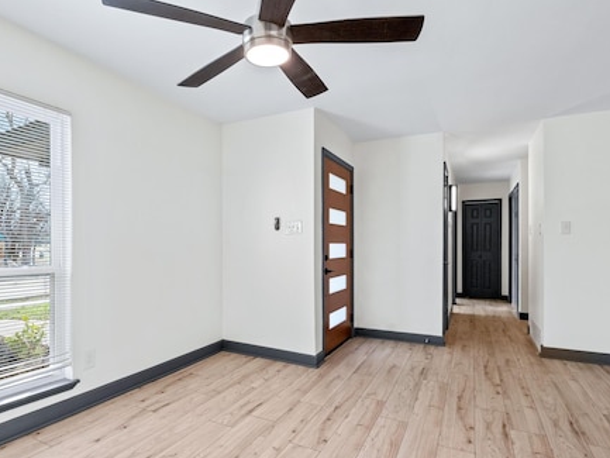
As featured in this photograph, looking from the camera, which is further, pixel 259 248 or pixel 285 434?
pixel 259 248

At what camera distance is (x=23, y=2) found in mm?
1949

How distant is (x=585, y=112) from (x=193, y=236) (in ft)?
13.2

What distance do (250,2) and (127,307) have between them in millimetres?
2302

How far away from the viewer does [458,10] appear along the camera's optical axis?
2161mm

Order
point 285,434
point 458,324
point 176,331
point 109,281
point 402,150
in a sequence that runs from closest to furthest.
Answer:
point 285,434, point 109,281, point 176,331, point 402,150, point 458,324

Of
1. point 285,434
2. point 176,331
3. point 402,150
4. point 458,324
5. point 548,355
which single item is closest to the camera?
point 285,434

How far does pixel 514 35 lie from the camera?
244 centimetres

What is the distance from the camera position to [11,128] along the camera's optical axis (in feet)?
6.92

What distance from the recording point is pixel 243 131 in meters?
3.89

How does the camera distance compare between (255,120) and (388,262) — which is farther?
(388,262)

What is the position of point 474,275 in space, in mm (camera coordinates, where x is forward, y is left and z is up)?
(8051, -3581, -1027)

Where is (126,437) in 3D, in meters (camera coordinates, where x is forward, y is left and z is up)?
(2.07, 1.10, -1.28)

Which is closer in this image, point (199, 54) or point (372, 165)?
point (199, 54)

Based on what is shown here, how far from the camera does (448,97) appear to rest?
3.39 meters

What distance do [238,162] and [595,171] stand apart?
11.7ft

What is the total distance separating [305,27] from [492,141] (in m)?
3.93

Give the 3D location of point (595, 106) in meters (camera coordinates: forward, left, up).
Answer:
(3.71, -2.69, 1.13)

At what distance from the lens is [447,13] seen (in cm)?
218

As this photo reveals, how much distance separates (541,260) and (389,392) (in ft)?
8.04

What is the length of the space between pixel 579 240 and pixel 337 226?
2403 millimetres

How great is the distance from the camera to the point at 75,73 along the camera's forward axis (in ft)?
8.13

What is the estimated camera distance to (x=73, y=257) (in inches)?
94.0
